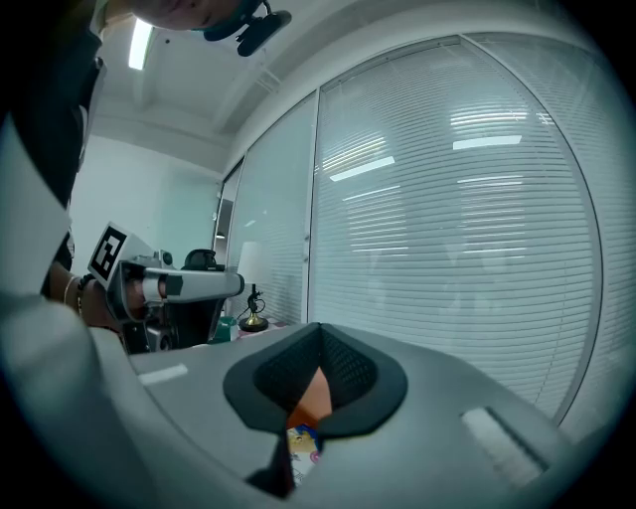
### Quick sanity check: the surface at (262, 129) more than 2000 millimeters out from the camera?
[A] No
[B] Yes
A

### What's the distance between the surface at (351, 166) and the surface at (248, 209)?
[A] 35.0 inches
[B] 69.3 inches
A

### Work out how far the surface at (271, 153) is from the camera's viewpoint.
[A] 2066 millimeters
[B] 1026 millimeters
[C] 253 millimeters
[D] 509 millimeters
B

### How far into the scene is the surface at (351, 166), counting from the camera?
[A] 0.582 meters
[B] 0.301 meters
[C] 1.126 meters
A

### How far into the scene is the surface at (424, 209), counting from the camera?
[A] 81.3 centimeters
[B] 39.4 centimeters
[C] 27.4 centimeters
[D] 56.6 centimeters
B

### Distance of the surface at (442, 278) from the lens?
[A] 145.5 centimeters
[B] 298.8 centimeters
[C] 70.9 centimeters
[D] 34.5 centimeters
D

